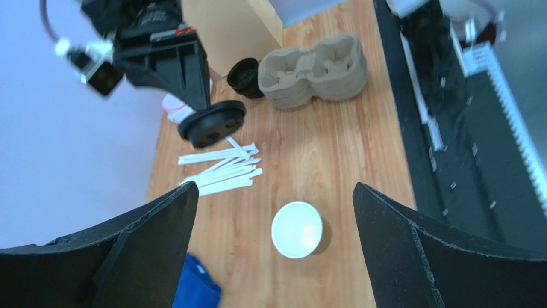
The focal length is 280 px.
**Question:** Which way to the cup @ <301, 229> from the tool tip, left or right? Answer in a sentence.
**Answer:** To reach the cup @ <301, 229>, the hand has to go right.

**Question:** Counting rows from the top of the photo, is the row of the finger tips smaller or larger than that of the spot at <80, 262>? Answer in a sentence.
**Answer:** The row number is smaller for the finger tips.

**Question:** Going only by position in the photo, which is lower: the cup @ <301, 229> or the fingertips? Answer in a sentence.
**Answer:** The cup @ <301, 229> is lower in the photo.

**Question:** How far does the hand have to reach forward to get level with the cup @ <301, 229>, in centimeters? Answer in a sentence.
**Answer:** The fingertips would draw even with the cup @ <301, 229> after a forward move of 14.9 cm.

